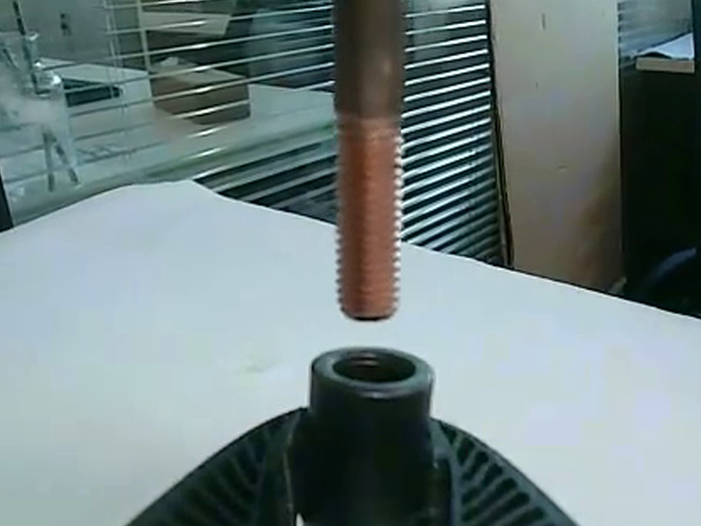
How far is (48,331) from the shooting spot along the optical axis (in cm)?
55.5

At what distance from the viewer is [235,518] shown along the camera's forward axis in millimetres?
100

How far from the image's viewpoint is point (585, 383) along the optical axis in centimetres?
44.4

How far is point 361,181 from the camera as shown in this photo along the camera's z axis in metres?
0.101

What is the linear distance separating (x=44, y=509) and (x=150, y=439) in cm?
6.7

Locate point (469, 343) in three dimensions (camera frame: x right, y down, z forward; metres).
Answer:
(0.077, 0.052, 0.486)

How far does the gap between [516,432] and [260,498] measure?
31.8 centimetres

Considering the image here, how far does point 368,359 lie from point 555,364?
0.358 meters

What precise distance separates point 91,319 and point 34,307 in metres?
0.060

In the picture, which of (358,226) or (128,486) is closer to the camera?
(358,226)

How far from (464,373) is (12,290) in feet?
1.262

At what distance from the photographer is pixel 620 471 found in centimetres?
36.7

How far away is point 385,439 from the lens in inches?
4.55

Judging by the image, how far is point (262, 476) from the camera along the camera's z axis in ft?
0.364

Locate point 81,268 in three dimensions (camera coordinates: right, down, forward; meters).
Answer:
(-0.228, 0.006, 0.661)

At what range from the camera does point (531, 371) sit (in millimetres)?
456

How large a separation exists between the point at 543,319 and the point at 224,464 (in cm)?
42.7

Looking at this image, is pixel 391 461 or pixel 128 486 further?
pixel 128 486

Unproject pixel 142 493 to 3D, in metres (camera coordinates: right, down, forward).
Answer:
(-0.104, 0.115, 0.381)

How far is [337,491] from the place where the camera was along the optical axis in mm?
118
